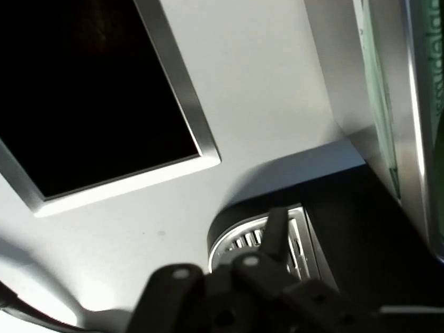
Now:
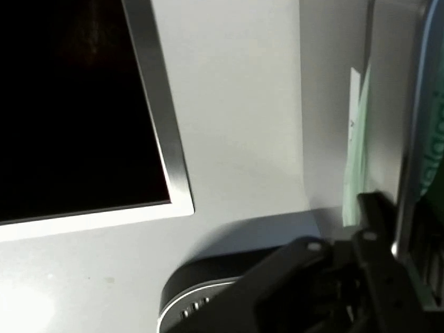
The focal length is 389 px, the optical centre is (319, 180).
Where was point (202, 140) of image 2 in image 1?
[216, 93]
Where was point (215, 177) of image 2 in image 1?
[233, 126]
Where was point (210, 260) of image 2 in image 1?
[245, 202]
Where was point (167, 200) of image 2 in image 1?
[196, 154]
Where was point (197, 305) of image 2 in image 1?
[238, 242]
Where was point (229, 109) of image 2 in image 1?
[234, 60]
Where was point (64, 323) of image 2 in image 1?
[131, 276]
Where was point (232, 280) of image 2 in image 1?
[265, 216]
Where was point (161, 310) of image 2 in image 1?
[209, 252]
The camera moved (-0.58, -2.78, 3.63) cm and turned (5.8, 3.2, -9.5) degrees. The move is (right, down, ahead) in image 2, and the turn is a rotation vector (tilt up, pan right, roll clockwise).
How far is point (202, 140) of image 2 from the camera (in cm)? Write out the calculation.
Same point in image 1: (216, 93)
Lens distortion: small
Corrected for the turn = (216, 93) rotated by (-5.8, -3.2, 9.5) degrees = (207, 115)
Shift in y = 115 - 140 = -25 px
Pixels from centre = 115 - 180 = -65 px
Depth = (focal length * move down - pixels from centre * move ahead) / shift = (389 * (-2.78) - (-65) * 3.63) / (-25) = (-1081.42 - (-235.95)) / (-25) = -845.47 / (-25) = 33.8 cm
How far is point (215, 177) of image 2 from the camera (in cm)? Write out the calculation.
Same point in image 1: (233, 126)
Lens distortion: small
Corrected for the turn = (233, 126) rotated by (-5.8, -3.2, 9.5) degrees = (218, 150)
Shift in y = 150 - 177 = -27 px
Pixels from centre = 150 - 180 = -30 px
Depth = (focal length * move down - pixels from centre * move ahead) / shift = (389 * (-2.78) - (-30) * 3.63) / (-27) = (-1081.42 - (-108.9)) / (-27) = -972.52 / (-27) = 36.0 cm
